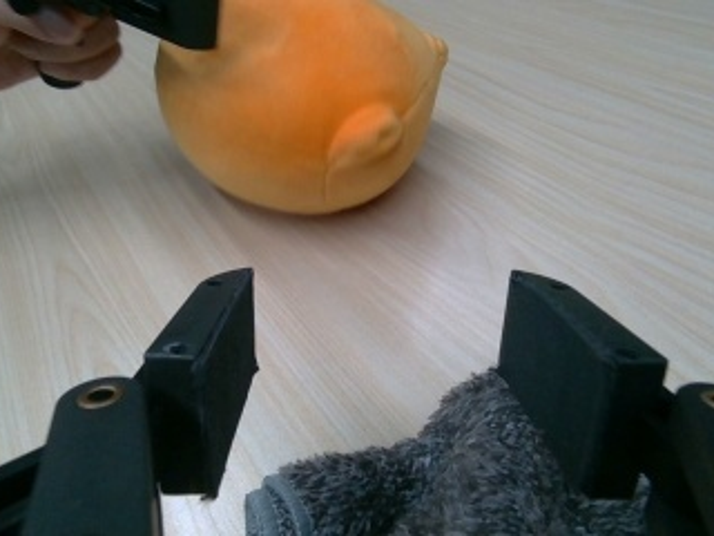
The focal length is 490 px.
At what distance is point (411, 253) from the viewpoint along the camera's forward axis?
0.796 feet

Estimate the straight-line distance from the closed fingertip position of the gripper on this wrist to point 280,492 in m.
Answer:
0.068

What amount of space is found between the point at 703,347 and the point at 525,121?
0.546ft

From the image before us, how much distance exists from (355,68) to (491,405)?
0.146 m

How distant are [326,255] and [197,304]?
0.163 metres

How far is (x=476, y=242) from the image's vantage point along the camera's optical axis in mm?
243

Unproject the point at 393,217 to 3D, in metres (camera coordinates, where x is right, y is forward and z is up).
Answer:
(0.019, 0.261, 0.027)

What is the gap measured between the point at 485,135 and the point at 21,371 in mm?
282

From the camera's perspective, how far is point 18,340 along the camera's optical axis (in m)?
0.234

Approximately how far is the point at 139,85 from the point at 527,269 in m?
0.359

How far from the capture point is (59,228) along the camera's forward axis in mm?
291

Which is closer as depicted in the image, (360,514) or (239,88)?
(360,514)

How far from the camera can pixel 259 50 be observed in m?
0.203

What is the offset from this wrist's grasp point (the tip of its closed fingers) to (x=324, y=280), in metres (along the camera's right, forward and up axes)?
(-0.019, 0.125, 0.001)

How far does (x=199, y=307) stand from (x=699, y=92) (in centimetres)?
33.8

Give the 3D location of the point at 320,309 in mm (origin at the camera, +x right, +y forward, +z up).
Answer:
(-17, 226, -19)

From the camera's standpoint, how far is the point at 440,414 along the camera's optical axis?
0.157 meters

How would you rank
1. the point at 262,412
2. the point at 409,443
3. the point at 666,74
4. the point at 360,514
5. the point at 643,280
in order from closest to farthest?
the point at 360,514 < the point at 409,443 < the point at 262,412 < the point at 643,280 < the point at 666,74

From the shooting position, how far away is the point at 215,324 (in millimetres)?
80

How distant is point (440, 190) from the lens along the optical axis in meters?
0.271

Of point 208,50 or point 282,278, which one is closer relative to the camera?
point 208,50

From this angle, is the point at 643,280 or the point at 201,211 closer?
the point at 643,280

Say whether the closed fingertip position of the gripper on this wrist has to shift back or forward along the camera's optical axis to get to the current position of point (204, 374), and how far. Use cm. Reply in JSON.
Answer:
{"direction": "back", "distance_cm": 4.2}

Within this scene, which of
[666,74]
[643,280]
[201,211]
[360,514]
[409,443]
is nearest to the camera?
[360,514]

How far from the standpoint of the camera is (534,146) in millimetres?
286

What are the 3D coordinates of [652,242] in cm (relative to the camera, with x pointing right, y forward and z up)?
(13.6, 22.9, 1.2)

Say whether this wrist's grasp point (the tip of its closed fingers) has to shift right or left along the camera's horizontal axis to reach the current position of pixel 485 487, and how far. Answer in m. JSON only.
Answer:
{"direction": "right", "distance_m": 0.029}
